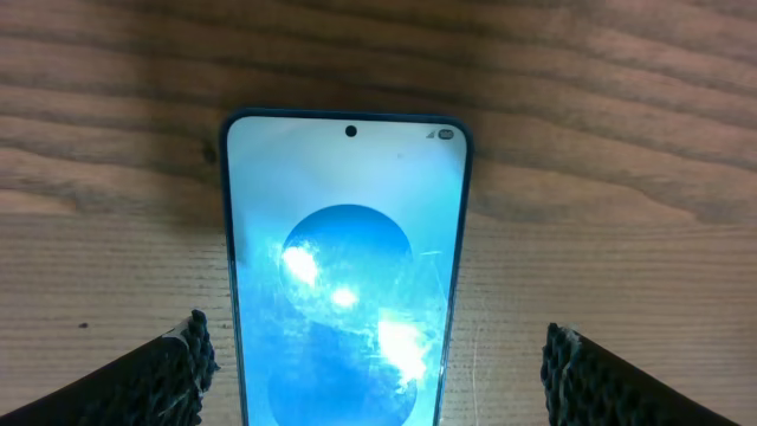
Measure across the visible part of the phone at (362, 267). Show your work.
Real span ≈ 7.5 cm
Endpoints: (230, 267), (457, 267)
Span in pixels = 457 - 230 = 227 px
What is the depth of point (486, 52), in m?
0.120
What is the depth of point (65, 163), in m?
0.114
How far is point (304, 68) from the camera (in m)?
0.115
